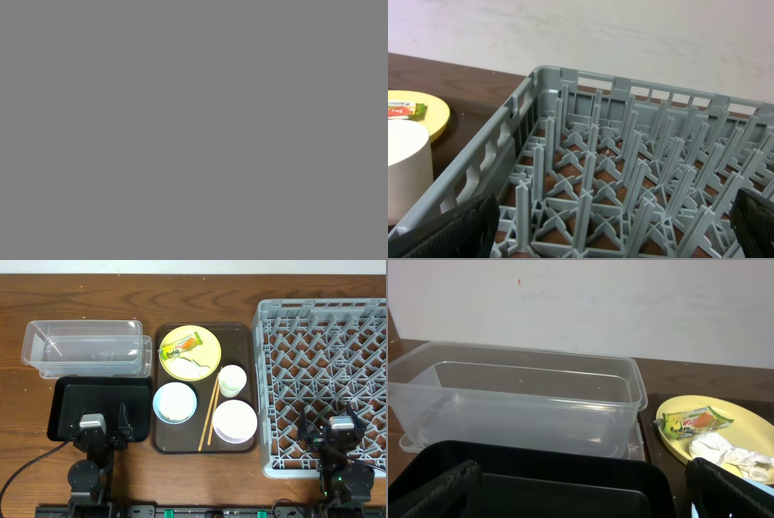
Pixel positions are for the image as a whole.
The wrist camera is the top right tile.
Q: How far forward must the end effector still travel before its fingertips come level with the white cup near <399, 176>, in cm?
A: ~9.6 cm
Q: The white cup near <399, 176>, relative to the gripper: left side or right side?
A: left
